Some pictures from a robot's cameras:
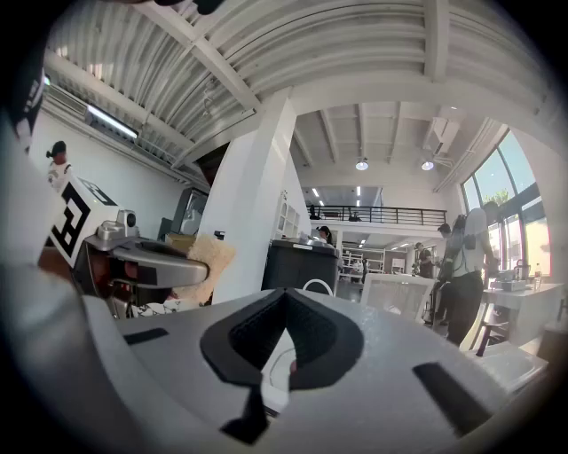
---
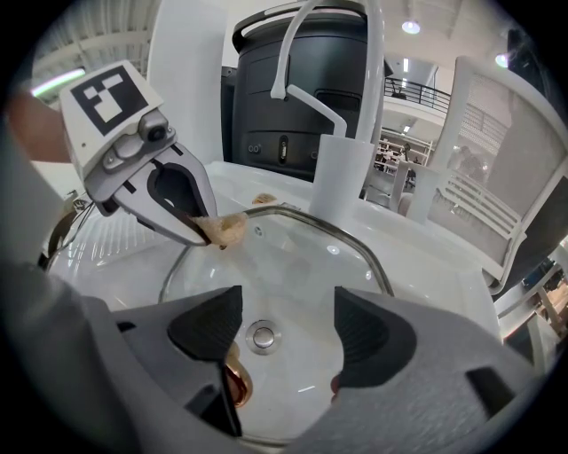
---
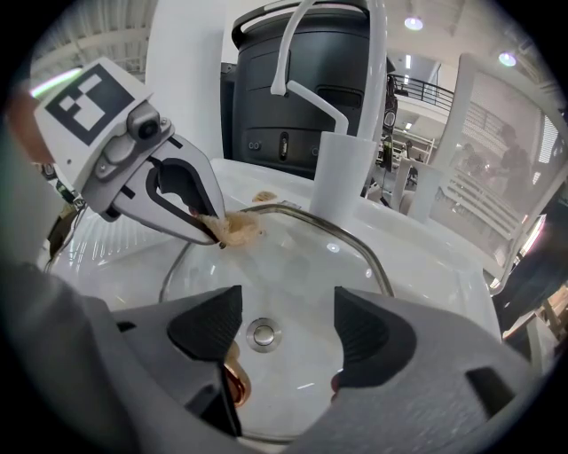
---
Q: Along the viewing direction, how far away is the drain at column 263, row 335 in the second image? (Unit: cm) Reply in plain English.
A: Looking through the camera, the drain at column 263, row 335 in the second image is about 19 centimetres away.
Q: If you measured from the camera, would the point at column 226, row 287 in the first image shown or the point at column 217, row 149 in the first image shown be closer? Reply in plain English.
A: For the point at column 226, row 287 in the first image shown versus the point at column 217, row 149 in the first image shown, closer to the camera is the point at column 226, row 287 in the first image shown.
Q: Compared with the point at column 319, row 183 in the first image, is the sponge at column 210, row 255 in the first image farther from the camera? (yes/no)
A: no
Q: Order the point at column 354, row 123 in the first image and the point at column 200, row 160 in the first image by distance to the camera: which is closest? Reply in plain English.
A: In the comparison between the point at column 354, row 123 in the first image and the point at column 200, row 160 in the first image, the closer to the camera is the point at column 200, row 160 in the first image.
